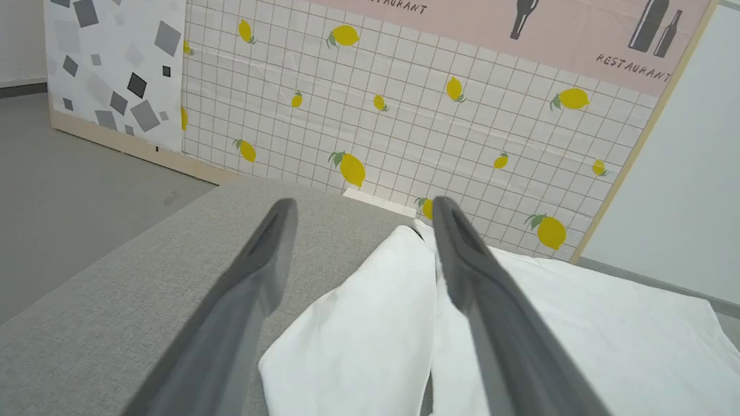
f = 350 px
Measured from the camera, the spot at pixel <83, 307> is 26.6 cm away.
Of the spot at pixel <108, 316> and the spot at pixel <395, 141>, the camera is closer to the spot at pixel <108, 316>.
Judging by eye, the spot at pixel <156, 284> is 30.3 cm from the camera.
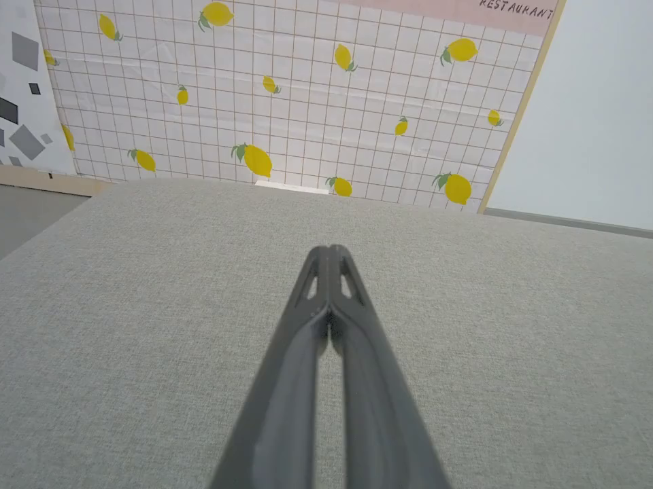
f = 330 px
Measured from the camera, the spot at pixel <543, 410> is 22.9 cm away.
Of the spot at pixel <534, 174> and the spot at pixel <379, 251>, the camera is closer to the spot at pixel <379, 251>.
Judging by eye, the spot at pixel <560, 451> is 20.8 cm from the camera.
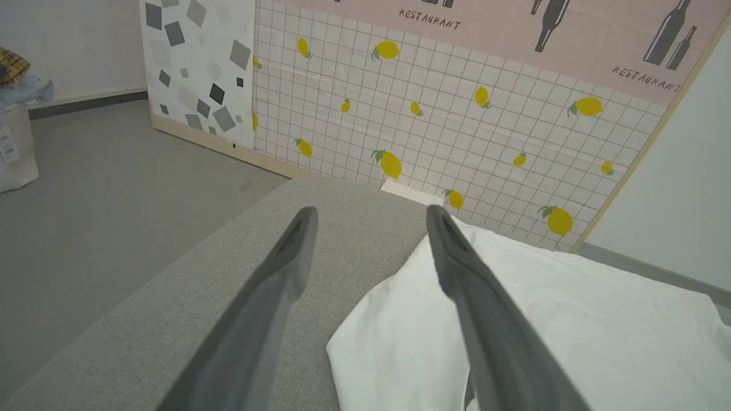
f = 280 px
Measured from the camera, the spot at pixel <284, 92> is 103.4 cm away.
Of the spot at pixel <439, 395> and the spot at pixel <163, 194>, the camera is closer to the spot at pixel <439, 395>.
Judging by eye, the spot at pixel <308, 354> is 24.0 cm from the camera.
